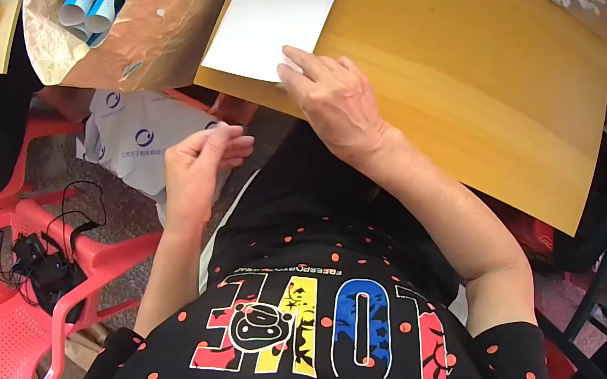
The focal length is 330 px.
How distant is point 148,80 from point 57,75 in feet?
0.467

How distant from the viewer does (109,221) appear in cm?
102.4

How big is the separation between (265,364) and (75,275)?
2.612 ft

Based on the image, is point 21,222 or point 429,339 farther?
point 21,222

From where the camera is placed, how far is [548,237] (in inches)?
18.75

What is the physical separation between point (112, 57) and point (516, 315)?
522mm

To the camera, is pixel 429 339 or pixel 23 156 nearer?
pixel 429 339

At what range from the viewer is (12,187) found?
680mm

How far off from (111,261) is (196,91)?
1.550 ft

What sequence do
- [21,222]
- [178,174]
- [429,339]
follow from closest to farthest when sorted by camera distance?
[429,339], [178,174], [21,222]

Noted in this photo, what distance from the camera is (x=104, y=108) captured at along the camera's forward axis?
761mm

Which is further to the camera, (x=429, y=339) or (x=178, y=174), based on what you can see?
(x=178, y=174)

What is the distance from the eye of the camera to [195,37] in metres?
0.455

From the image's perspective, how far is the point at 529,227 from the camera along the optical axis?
0.482m

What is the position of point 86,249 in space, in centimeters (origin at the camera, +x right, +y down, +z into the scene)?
(-54.3, 15.8, 69.8)

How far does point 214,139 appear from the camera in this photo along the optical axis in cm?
33.9

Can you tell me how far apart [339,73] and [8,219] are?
3.383 feet

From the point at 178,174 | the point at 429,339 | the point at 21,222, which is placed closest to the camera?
the point at 429,339

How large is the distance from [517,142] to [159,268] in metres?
0.476

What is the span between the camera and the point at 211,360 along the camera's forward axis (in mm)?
212

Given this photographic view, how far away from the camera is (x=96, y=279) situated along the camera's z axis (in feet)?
2.198

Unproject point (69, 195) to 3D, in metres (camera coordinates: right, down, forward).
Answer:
(-0.877, 0.030, 1.023)

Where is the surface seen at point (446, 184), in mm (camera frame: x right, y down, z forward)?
(148, -4, 318)
